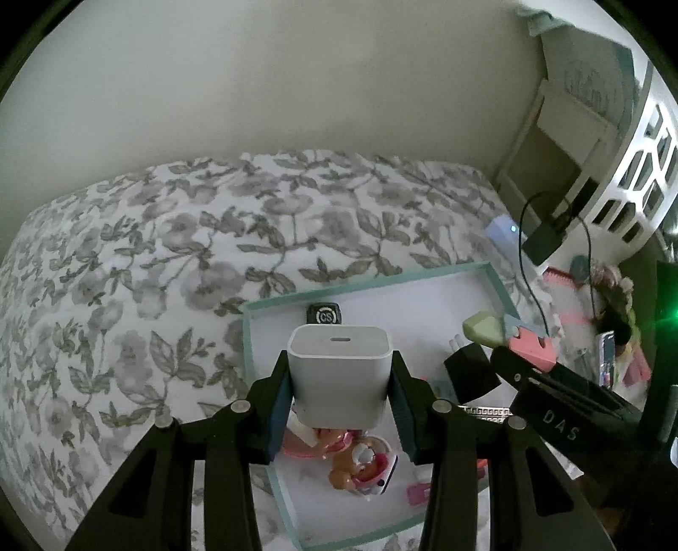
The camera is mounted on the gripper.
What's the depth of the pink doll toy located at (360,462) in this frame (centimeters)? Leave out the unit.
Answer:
14.9
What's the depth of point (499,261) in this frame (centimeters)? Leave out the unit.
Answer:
33.4
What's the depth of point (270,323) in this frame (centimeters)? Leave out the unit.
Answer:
25.0
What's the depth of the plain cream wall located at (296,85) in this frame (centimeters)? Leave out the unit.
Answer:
34.4
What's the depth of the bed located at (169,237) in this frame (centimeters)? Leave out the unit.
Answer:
29.3
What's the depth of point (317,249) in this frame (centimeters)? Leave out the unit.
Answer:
30.1
